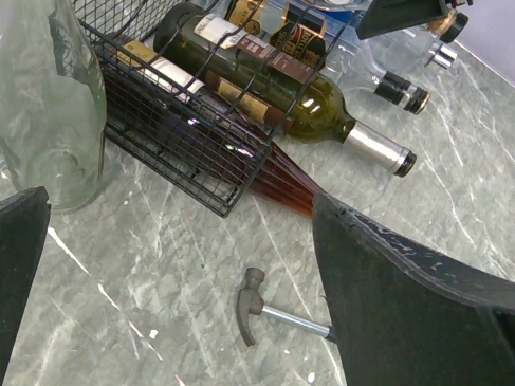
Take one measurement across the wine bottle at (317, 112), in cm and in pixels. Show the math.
Physical span ≈ 29.1 cm
Opposite edges: (164, 17), (409, 170)
Apparent span = √((409 - 164)² + (170 - 17)²) = 289 px
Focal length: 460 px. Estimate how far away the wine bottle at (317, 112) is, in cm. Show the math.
Distance = focal length · physical span / apparent span = 460 · 29.1 / 289 = 46.3 cm
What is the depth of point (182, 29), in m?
0.471
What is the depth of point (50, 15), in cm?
24.9
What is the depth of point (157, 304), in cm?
39.9
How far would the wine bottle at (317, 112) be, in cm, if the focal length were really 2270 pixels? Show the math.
Distance = focal length · physical span / apparent span = 2270 · 29.1 / 289 = 228.6 cm
